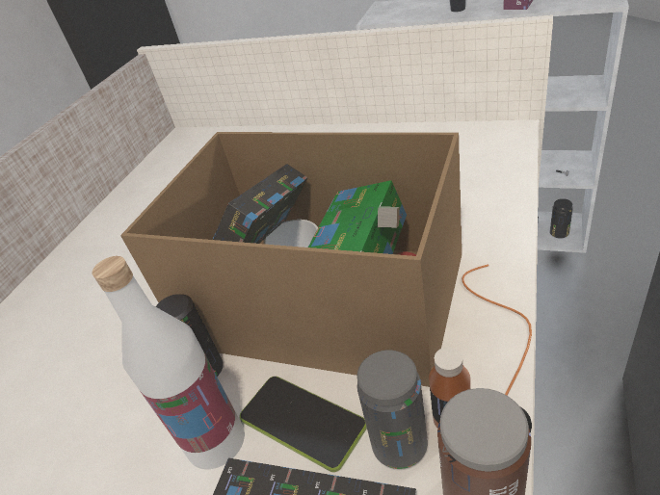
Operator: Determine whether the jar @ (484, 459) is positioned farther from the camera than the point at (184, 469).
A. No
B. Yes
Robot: A.
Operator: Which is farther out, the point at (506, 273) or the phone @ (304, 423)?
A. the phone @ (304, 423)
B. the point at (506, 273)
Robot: B.
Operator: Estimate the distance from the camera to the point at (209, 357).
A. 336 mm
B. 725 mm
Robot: B.
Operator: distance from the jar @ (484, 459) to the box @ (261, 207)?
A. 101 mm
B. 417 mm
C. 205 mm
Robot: B.
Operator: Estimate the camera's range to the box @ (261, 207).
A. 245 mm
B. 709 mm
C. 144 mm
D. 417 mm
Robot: B.
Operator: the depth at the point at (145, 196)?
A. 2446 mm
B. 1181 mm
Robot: B.
